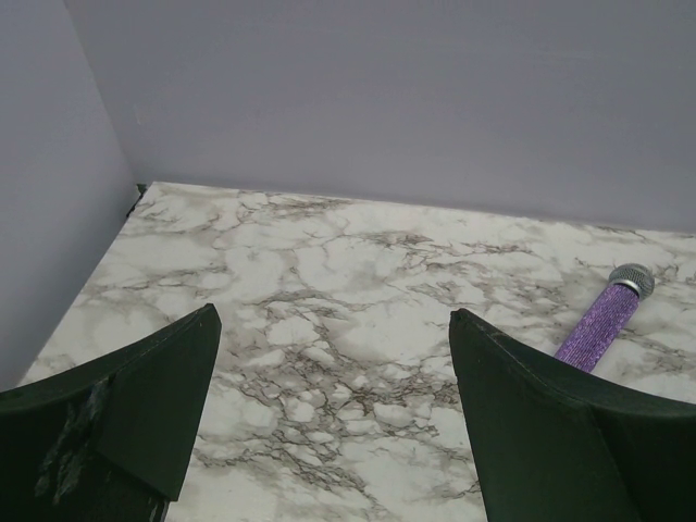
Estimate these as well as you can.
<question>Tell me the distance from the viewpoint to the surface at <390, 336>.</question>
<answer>~49.6 centimeters</answer>
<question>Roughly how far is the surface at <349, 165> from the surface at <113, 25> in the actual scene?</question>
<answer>~34.3 centimeters</answer>
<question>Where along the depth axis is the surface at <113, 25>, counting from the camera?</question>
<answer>~51.5 centimeters</answer>
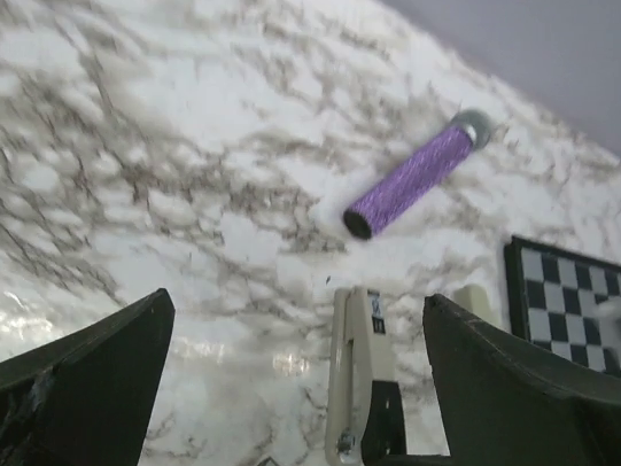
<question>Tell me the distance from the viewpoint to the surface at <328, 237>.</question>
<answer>~41.9 centimeters</answer>
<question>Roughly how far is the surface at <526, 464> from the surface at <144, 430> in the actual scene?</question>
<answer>~9.9 centimeters</answer>
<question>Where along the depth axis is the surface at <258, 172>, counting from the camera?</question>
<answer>~39.9 centimeters</answer>
